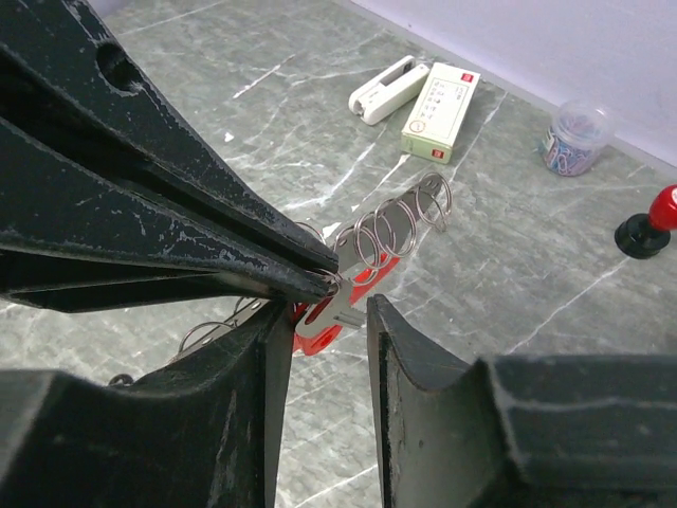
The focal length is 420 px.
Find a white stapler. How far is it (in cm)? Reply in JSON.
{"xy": [400, 82], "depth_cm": 48.2}
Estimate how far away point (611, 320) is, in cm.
37.4
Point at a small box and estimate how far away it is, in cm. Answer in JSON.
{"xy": [431, 129], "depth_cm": 43.9}
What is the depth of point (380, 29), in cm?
57.0
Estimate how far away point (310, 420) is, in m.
0.347
